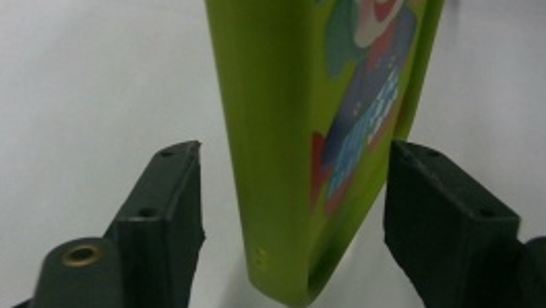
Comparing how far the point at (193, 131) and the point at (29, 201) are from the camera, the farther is the point at (193, 131).
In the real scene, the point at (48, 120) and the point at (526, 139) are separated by 19.0 cm, point to point.
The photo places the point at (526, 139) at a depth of 18.2 cm.
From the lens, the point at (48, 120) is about 17.3 cm away.
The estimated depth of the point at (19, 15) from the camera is 21.2 cm.
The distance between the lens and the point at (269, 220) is 8.4 cm.
